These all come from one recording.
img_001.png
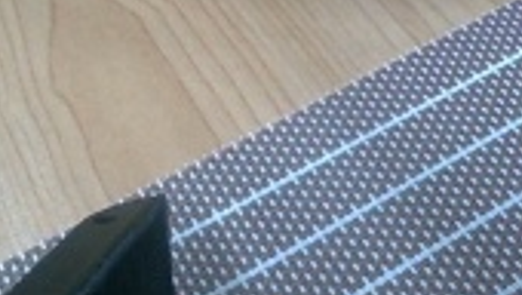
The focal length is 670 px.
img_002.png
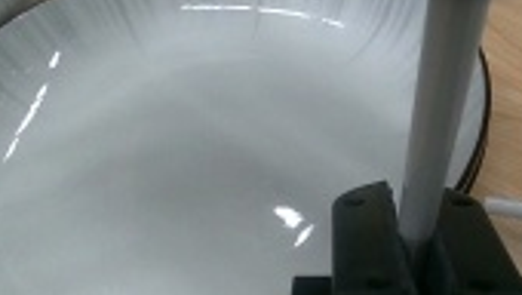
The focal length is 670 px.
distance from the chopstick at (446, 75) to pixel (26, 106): 20.7 centimeters
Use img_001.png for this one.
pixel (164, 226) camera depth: 9.2 centimeters
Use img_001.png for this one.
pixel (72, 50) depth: 14.6 centimeters
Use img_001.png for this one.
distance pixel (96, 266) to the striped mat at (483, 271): 6.3 centimeters
